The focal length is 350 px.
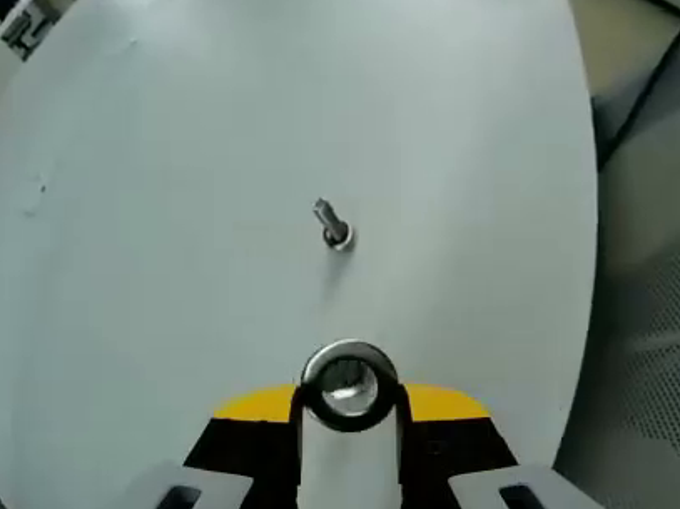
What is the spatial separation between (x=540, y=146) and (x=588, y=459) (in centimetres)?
23.8

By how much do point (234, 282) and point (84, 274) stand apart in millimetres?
182

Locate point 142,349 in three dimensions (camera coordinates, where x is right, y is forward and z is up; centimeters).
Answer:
(-16.1, 25.0, -8.1)

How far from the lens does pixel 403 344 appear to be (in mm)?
216

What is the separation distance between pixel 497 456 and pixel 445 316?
0.154 meters

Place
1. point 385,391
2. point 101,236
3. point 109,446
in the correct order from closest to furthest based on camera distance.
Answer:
point 385,391, point 109,446, point 101,236

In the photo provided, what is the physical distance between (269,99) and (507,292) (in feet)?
0.830

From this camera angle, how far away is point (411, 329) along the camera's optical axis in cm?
21.7

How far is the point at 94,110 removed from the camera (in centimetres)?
36.4

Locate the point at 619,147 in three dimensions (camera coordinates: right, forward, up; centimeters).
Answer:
(22.8, 21.1, 8.1)

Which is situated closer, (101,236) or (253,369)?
(253,369)

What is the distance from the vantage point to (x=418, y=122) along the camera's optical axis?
0.257m

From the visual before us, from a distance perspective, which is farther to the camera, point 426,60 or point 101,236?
point 101,236

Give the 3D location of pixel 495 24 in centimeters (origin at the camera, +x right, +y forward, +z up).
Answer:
(15.7, 27.2, 22.7)

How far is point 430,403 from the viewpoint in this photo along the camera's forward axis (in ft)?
0.299

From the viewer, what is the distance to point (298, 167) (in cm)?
26.6

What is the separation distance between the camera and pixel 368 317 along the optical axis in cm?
22.5

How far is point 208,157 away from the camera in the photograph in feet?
0.946

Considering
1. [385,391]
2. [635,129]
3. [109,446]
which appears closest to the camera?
[385,391]

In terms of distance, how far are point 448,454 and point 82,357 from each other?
33.6cm

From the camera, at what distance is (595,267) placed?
202 mm

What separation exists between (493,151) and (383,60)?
131 millimetres

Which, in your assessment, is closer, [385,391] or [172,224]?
[385,391]
